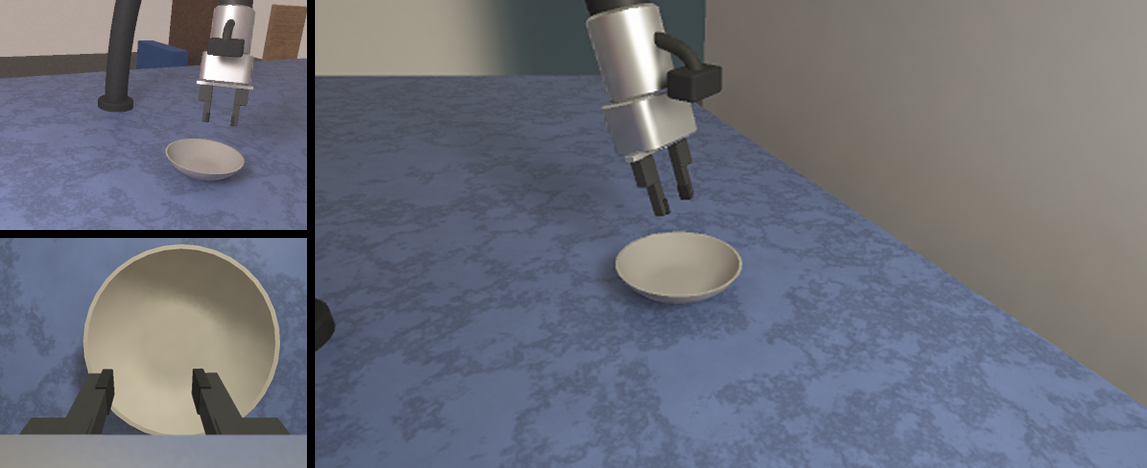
1. Which is farther from the spot the photo was taken from, the point at (x=18, y=370) or the point at (x=106, y=304)? Answer in a sentence.
Checking the point at (x=18, y=370) against the point at (x=106, y=304), the farther from the camera turns out to be the point at (x=18, y=370).
2. camera to the point at (x=104, y=253) distance pls
A rough figure will do. Answer in a sentence.
The camera is separated from the point at (x=104, y=253) by 196 mm.
3. Estimate the real-world distance between the point at (x=240, y=353) and the point at (x=104, y=253). A rough figure will do. Answer in a sentence.
The segment joining the point at (x=240, y=353) and the point at (x=104, y=253) has a length of 134 mm.
4. How far is the bowl @ (x=179, y=334) from me, looking through this camera? A rough figure will do. Answer in a sentence.
The bowl @ (x=179, y=334) has a depth from the camera of 195 mm.
5. Calculate the distance from the bowl @ (x=179, y=334) to the point at (x=291, y=246). A rough figure will do. Answer in a sentence.
The bowl @ (x=179, y=334) and the point at (x=291, y=246) are 111 mm apart.
6. Using depth, how far is the point at (x=106, y=304) from the point at (x=18, y=370)? A rough figure will do. Answer in a sentence.
The 3D distance between the point at (x=106, y=304) and the point at (x=18, y=370) comes to 99 mm.
7. Using depth, how far is the point at (x=278, y=275) from the point at (x=0, y=289)? A rough figure will do. Answer in a sentence.
The Euclidean distance from the point at (x=278, y=275) to the point at (x=0, y=289) measures 227 mm.
